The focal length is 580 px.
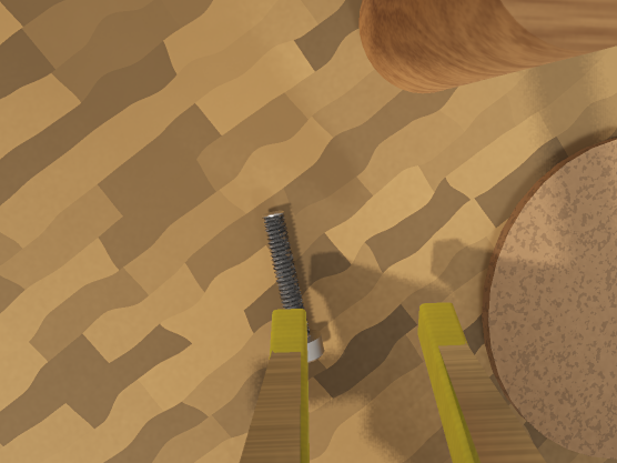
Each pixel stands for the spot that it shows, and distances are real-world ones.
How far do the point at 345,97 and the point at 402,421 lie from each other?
9.4 centimetres

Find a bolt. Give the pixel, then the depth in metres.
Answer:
(289, 275), 0.150 metres

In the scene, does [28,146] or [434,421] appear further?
[434,421]

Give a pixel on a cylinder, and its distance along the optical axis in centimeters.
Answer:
(503, 13), 9.0 centimeters

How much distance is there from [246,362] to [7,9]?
106 mm

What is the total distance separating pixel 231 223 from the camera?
15.4cm

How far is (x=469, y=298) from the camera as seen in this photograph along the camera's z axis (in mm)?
169

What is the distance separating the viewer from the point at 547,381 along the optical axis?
0.173 m

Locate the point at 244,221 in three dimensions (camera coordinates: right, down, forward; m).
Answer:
(-0.017, -0.003, 0.154)

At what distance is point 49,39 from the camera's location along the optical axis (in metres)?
0.140

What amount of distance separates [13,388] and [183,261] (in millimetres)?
53

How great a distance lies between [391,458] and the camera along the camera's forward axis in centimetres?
17.1

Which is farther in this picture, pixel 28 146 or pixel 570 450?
pixel 570 450

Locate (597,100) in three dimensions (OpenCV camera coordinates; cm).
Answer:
(8.4, -3.8, 16.8)

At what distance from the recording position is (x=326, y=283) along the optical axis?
161 millimetres

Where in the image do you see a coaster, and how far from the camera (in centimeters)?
(588, 301), 17.2 centimeters

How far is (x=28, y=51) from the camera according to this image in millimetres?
139

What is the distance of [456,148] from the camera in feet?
0.532
